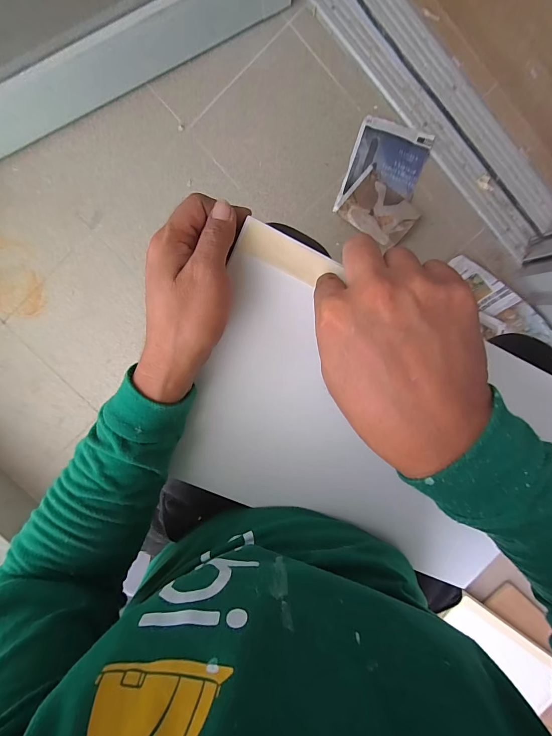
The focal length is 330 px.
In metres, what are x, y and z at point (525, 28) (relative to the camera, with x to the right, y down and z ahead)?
(0.499, -0.678, 0.656)

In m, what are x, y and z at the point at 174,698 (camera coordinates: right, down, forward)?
(-0.049, 0.161, 0.160)

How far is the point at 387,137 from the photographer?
71.3 centimetres

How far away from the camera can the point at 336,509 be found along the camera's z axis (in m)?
0.36

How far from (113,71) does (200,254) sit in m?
0.70

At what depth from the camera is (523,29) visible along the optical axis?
657 millimetres

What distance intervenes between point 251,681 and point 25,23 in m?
1.10

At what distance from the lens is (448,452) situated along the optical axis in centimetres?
16.4

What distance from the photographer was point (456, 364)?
16.2cm

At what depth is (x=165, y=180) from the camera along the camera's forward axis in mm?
724

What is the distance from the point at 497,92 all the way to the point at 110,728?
1.05 metres

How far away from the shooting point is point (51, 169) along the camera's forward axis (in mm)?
711

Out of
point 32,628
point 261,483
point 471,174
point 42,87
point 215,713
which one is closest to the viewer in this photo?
point 215,713

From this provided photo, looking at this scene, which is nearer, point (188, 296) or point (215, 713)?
point (215, 713)

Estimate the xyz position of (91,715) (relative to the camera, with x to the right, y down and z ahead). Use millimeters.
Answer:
(-84, 158, 150)

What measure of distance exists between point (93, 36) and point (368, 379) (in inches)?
31.14

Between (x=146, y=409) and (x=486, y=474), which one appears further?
(x=146, y=409)

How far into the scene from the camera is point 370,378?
17.1 centimetres

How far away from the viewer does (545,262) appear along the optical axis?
711 mm

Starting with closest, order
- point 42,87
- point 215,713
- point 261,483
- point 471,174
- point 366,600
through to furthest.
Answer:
point 215,713 → point 366,600 → point 261,483 → point 42,87 → point 471,174

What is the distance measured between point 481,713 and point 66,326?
898 millimetres

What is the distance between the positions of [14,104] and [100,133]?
0.14m

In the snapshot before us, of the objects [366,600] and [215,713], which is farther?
[366,600]
